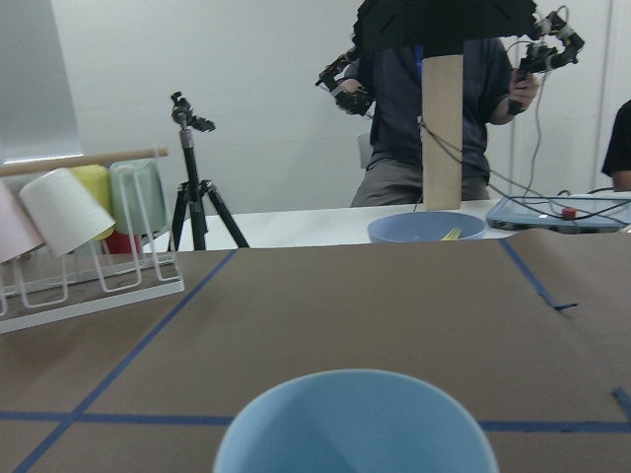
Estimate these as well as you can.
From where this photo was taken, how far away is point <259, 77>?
I'd estimate 2479 mm.
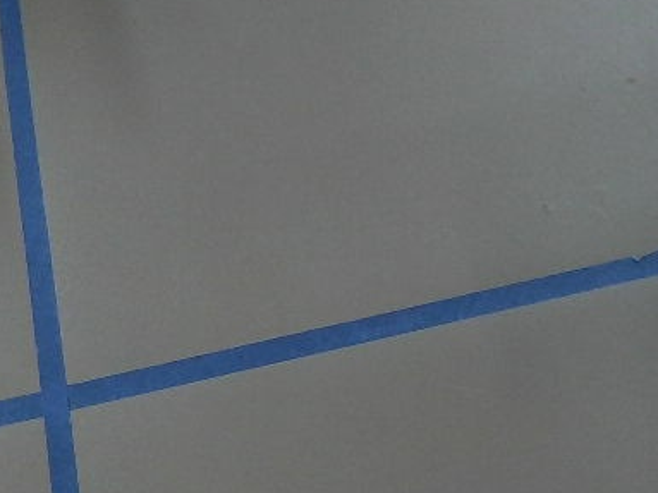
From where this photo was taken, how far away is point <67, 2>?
I'd estimate 371 mm.
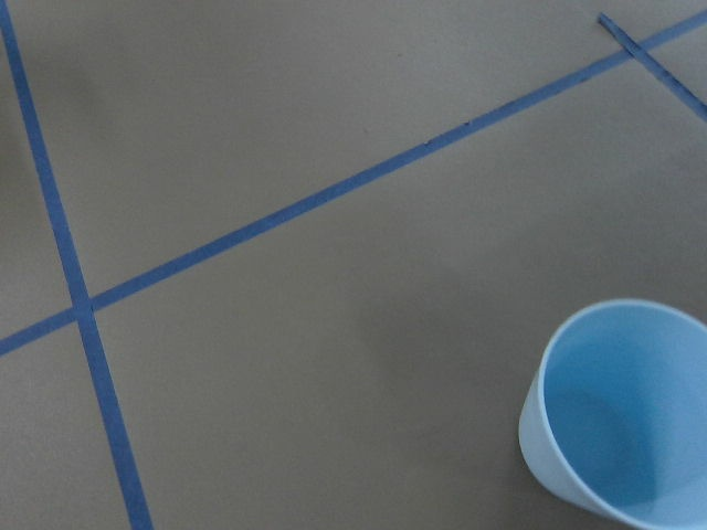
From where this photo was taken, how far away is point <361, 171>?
I'd estimate 330 mm.
